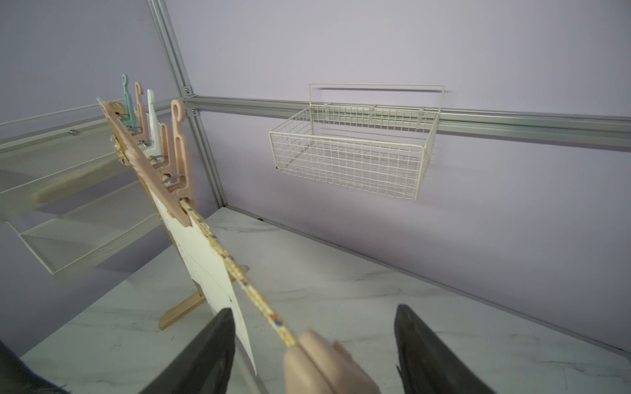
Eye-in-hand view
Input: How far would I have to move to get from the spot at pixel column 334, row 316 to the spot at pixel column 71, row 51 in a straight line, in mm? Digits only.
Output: 837
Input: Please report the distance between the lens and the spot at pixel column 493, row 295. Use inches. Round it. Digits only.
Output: 20
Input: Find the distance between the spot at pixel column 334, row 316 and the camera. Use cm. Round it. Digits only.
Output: 52
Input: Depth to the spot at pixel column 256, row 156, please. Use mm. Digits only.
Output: 715
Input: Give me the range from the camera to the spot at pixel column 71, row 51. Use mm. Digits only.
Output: 510
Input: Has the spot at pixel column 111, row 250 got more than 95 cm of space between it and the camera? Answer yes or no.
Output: no
